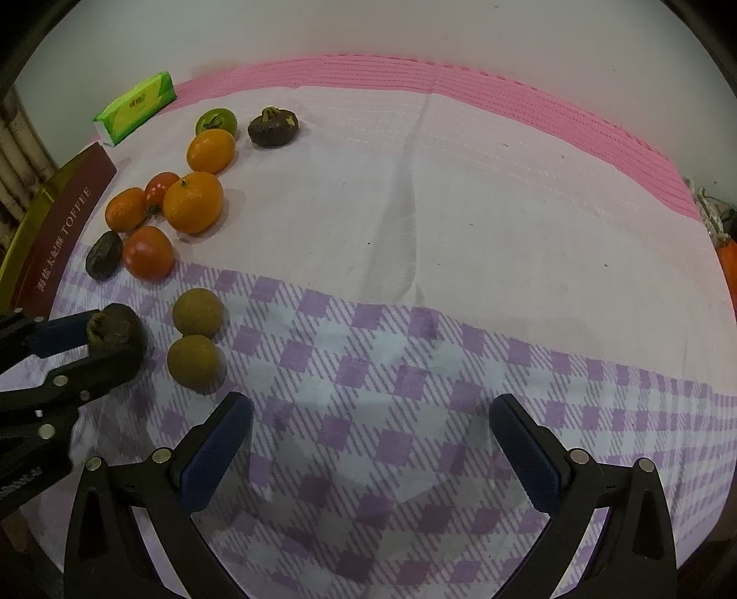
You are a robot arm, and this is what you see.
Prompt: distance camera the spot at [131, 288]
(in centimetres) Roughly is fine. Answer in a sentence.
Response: The spot at [131, 288] lies at roughly 13 centimetres from the camera.

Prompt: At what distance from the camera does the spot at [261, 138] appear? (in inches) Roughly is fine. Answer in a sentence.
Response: The spot at [261, 138] sits 7 inches from the camera.

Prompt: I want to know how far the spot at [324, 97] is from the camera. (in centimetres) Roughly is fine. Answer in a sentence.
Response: From the lens, the spot at [324, 97] is about 22 centimetres away.

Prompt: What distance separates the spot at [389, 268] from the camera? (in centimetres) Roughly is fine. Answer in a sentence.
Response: Along the camera's viewing axis, the spot at [389, 268] is 14 centimetres out.

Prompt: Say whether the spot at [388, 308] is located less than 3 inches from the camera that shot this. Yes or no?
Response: no

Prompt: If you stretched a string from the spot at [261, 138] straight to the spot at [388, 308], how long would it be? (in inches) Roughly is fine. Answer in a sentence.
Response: The segment joining the spot at [261, 138] and the spot at [388, 308] has a length of 6 inches.

